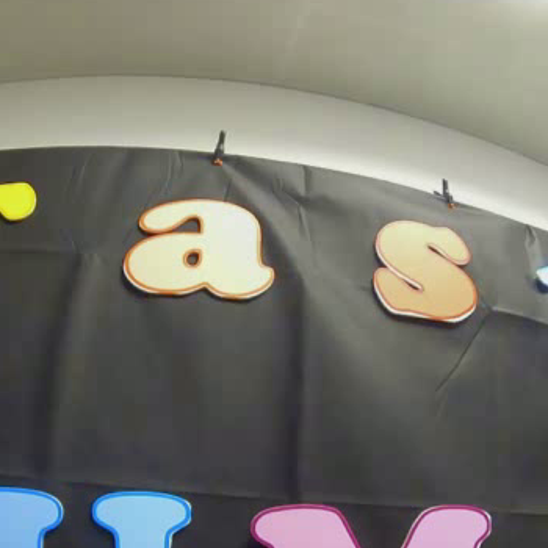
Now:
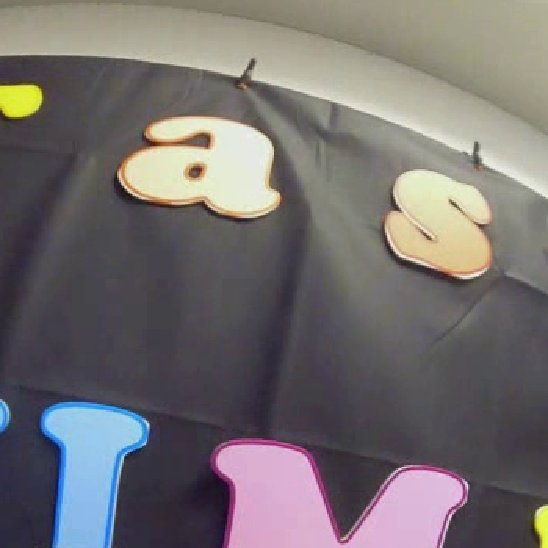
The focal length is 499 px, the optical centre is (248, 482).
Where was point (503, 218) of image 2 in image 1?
[481, 254]
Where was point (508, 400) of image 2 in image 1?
[515, 430]
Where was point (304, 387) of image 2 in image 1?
[325, 450]
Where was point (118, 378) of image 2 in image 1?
[155, 464]
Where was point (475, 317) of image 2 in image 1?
[472, 356]
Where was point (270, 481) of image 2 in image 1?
[307, 541]
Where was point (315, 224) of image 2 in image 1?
[310, 293]
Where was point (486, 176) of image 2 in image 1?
[459, 213]
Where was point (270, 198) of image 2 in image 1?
[264, 275]
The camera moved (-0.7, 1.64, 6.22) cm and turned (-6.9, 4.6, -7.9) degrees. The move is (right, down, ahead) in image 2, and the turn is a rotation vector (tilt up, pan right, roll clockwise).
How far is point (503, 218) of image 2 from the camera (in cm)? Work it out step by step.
Match in image 1: (481, 254)
Lens distortion: too large to triangulate
Estimated depth: about 69.8 cm
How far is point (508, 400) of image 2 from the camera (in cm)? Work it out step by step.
Match in image 1: (515, 430)
Lens distortion: too large to triangulate
Estimated depth: about 68.6 cm
